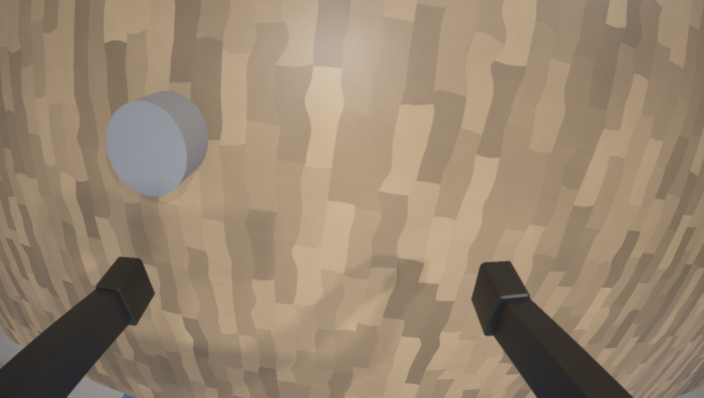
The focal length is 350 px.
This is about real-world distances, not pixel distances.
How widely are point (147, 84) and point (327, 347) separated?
5.83 inches

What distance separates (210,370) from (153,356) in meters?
0.042

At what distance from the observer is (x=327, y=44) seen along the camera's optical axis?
0.106 metres

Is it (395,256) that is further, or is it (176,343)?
(176,343)

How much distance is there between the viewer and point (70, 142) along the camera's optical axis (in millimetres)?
122

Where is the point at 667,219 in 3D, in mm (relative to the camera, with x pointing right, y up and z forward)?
(165, -11, 130)

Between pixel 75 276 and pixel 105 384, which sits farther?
pixel 105 384

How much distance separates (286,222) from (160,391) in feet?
0.633

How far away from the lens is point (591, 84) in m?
0.106

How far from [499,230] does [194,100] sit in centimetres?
12.9

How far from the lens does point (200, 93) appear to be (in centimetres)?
11.4

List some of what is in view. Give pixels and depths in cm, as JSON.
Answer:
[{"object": "cap", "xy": [157, 142], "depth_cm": 10.3}]

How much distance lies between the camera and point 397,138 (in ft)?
0.392

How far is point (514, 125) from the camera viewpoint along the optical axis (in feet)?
0.378

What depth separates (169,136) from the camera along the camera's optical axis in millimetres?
102

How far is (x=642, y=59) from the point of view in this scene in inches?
3.87

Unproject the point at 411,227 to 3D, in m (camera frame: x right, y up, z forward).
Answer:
(0.023, -0.011, 0.135)

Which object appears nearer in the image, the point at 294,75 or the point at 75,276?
the point at 294,75
